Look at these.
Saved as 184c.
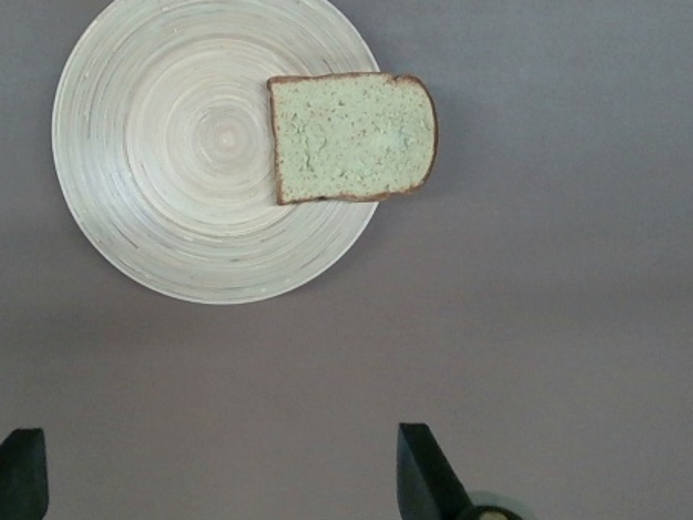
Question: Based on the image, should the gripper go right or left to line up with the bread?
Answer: right

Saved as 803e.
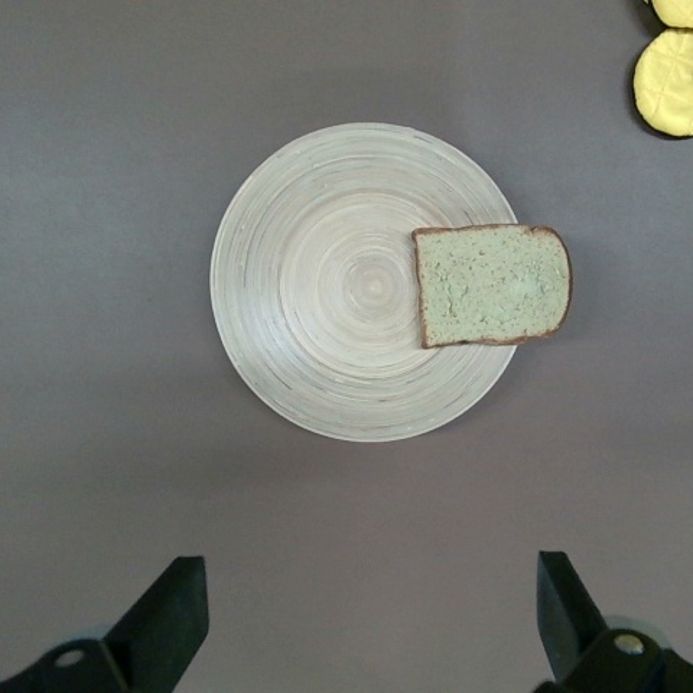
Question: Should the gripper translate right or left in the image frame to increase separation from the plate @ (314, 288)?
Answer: right

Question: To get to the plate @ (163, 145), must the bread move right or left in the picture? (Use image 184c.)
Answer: left

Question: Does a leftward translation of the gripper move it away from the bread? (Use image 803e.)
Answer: yes

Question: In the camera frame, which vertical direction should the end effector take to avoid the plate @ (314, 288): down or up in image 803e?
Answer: down

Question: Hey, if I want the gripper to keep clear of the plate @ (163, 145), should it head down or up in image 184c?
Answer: down

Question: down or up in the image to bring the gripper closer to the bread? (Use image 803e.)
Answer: up

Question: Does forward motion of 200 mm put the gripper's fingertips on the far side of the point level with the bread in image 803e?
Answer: no

